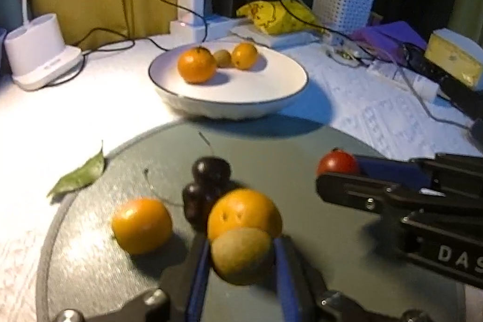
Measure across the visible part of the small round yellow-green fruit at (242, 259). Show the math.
True size: about 2.4 cm
Endpoints: (242, 227), (242, 285)
Apparent size = 285 - 227 = 58 px
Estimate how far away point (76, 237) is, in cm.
16.8
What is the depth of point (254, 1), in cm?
46.8
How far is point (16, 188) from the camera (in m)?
0.188
